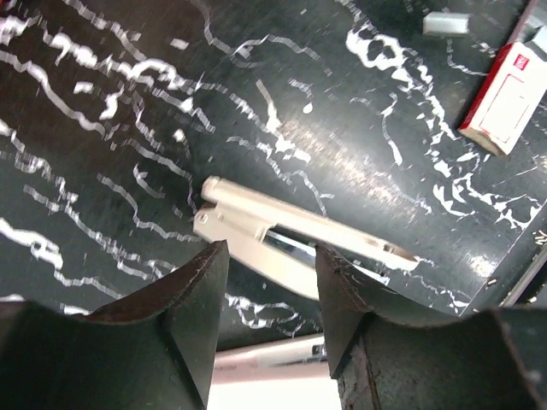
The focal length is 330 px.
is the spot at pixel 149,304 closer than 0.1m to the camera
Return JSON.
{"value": true}

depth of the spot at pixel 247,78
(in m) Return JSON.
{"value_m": 0.226}

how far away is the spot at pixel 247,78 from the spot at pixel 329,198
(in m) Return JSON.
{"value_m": 0.102}

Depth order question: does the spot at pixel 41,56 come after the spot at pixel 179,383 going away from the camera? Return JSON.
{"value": true}

